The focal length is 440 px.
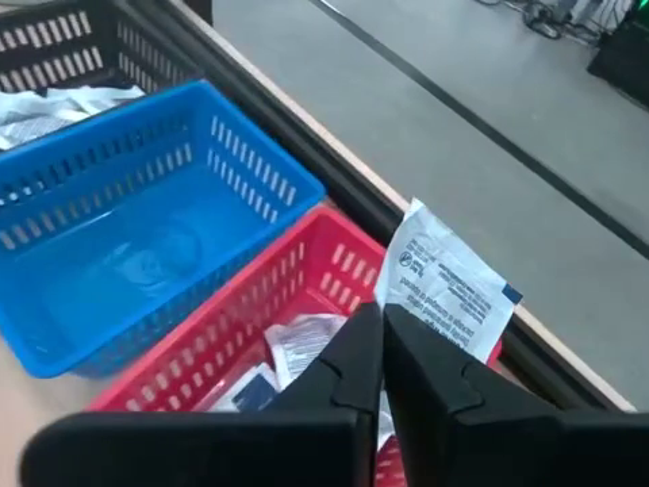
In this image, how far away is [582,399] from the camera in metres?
0.238

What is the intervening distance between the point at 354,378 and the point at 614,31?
2776 millimetres

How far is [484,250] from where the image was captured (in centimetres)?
148.3

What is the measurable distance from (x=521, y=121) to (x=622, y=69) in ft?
2.543

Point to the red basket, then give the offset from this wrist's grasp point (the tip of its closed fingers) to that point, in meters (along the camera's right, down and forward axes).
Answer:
[231, 355], offset (-0.061, 0.038, 0.116)

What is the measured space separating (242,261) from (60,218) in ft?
0.389

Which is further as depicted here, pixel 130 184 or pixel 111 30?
pixel 111 30

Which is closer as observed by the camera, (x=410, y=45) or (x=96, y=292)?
(x=96, y=292)

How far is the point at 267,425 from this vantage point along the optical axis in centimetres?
3.5

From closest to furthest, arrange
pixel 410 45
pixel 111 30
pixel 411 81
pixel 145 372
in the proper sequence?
pixel 145 372
pixel 111 30
pixel 411 81
pixel 410 45

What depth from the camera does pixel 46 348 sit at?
0.650ft

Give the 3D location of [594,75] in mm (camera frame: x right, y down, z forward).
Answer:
(1463, -913, 2311)

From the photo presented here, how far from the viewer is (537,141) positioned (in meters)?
1.880

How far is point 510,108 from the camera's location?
6.542ft

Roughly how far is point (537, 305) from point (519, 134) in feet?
2.824

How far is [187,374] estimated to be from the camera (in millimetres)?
197

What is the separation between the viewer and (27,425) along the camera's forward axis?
20.5cm

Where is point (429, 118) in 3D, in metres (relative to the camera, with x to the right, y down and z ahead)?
(0.449, -0.534, 1.860)
